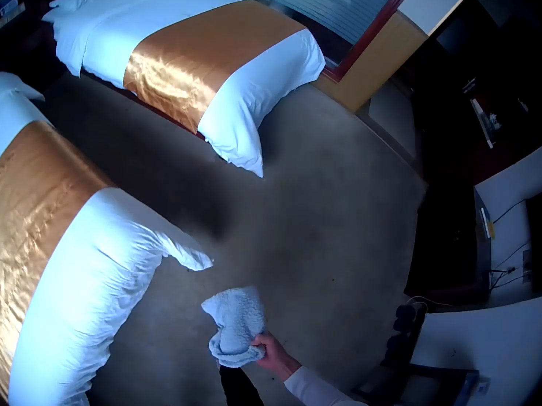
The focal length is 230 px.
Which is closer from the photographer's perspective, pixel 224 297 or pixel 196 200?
pixel 224 297

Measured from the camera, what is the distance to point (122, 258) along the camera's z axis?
1.540ft

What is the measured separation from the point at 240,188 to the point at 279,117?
0.578 meters

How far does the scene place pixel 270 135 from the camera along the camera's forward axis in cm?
134.6

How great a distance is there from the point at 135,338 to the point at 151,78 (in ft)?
3.896

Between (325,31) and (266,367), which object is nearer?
(266,367)

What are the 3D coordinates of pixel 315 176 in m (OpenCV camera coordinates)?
(0.286, -0.170, 1.420)

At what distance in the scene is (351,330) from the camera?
1.202 m

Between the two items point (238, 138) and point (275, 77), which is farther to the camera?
point (275, 77)

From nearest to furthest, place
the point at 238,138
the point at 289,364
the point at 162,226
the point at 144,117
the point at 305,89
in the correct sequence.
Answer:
the point at 289,364 < the point at 162,226 < the point at 238,138 < the point at 144,117 < the point at 305,89

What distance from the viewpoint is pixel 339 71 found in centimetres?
154.0

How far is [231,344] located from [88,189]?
1.830 feet

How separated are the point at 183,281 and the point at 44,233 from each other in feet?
2.205

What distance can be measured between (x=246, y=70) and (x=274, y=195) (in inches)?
26.93

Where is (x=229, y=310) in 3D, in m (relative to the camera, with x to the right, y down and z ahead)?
(-0.093, 0.258, 0.489)

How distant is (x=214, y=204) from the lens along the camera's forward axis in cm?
110.5

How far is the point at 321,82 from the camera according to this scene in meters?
1.677

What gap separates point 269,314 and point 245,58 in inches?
47.50

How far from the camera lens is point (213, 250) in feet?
3.418

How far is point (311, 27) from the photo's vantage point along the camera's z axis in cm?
184.6

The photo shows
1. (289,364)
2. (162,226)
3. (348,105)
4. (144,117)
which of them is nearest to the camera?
(289,364)

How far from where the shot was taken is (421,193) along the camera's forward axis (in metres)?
1.972

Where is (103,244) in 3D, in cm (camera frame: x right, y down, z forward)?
(-41.0, 10.8, 44.2)
